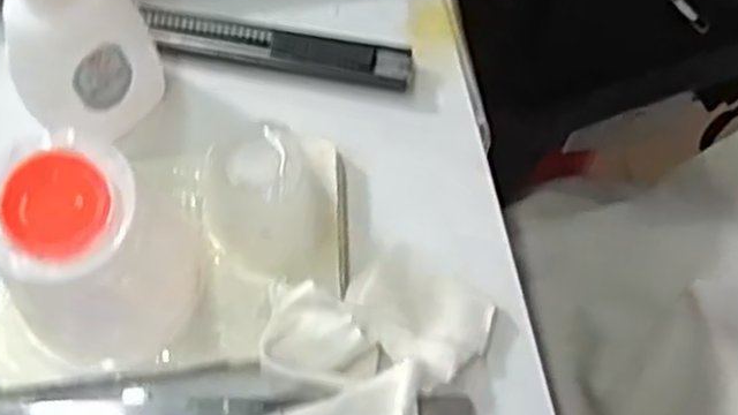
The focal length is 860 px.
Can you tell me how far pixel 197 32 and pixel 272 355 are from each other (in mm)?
118

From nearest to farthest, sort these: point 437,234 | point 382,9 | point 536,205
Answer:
point 437,234 → point 382,9 → point 536,205

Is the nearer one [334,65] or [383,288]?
[383,288]

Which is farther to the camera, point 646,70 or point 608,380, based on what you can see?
point 646,70

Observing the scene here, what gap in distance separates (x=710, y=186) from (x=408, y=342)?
0.253m

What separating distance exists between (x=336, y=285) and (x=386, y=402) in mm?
39

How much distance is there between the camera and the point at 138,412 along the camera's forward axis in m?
0.241

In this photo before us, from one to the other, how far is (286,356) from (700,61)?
356mm

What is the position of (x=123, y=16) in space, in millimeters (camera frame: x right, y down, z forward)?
(-74, -57, 252)

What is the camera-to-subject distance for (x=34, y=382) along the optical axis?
0.244 meters

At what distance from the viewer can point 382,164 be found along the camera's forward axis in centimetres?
28.6

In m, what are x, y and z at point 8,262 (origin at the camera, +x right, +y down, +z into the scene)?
(-0.085, 0.013, 0.197)

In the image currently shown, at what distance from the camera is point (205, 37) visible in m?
0.292

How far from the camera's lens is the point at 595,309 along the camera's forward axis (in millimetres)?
395

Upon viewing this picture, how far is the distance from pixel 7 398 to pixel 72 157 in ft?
0.273

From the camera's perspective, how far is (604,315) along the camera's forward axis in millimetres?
393

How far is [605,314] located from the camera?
39.3cm

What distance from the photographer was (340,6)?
0.310 metres

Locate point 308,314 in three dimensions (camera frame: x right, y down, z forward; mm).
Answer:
(-17, 30, 247)

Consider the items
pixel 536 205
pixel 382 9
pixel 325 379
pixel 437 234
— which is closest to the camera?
pixel 325 379

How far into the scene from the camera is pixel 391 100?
29.4 cm

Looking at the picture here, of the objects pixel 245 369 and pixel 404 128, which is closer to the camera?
pixel 245 369

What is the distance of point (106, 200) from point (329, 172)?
0.285ft
